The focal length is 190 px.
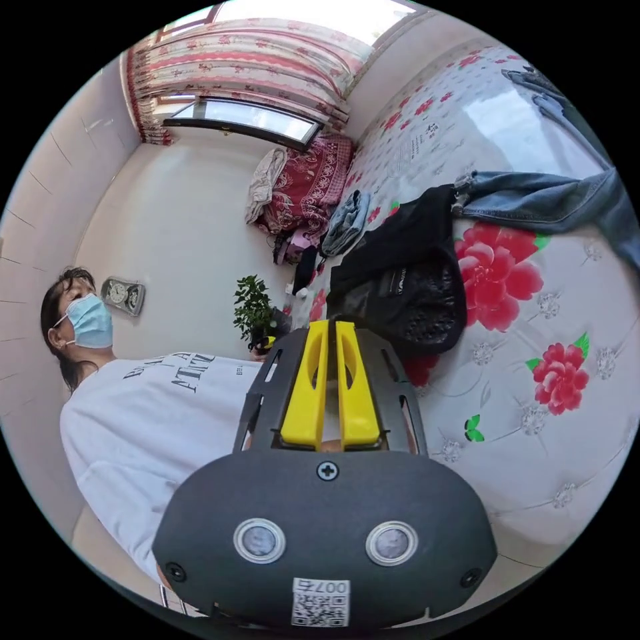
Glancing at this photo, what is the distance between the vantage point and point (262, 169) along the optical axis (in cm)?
108.1

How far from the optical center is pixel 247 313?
1.152 metres

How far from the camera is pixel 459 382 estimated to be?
0.739 ft

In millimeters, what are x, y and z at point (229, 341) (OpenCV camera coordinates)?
(-754, 110, 1424)

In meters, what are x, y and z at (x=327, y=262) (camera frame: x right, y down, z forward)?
(0.032, -0.364, 1.001)

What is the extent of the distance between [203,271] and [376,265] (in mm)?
1485

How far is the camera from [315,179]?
1191 millimetres

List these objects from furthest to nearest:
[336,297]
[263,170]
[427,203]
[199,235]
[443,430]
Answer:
[199,235] > [263,170] > [336,297] > [427,203] > [443,430]

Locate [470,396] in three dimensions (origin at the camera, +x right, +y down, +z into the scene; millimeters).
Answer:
(206, 94, 201)

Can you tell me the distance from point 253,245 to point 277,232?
275mm

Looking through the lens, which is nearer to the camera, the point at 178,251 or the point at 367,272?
the point at 367,272

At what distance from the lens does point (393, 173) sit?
22.52 inches

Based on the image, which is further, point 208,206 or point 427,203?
point 208,206

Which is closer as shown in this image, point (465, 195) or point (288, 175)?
point (465, 195)

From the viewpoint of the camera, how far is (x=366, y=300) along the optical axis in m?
0.508

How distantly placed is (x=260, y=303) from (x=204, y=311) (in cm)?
60.4

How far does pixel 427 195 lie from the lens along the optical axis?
333 mm

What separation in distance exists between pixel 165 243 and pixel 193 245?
29.8cm

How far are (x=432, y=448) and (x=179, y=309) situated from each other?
5.748ft

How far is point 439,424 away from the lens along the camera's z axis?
0.747ft

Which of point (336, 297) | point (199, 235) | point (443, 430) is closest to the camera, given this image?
point (443, 430)

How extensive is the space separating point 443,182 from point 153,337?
198.8cm

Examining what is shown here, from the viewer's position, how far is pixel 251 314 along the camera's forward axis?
3.739 feet
